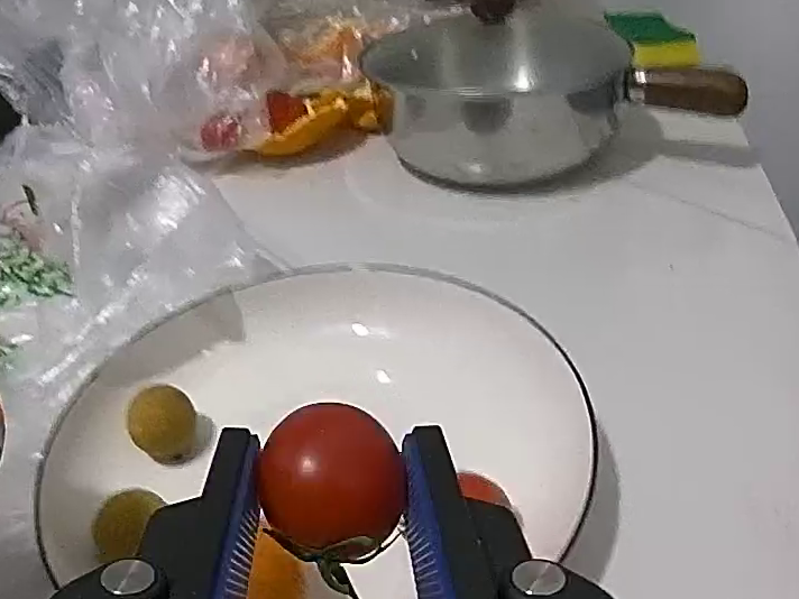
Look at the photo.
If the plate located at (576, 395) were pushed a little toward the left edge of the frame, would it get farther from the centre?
No
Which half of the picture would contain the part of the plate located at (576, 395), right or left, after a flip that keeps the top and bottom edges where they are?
Left
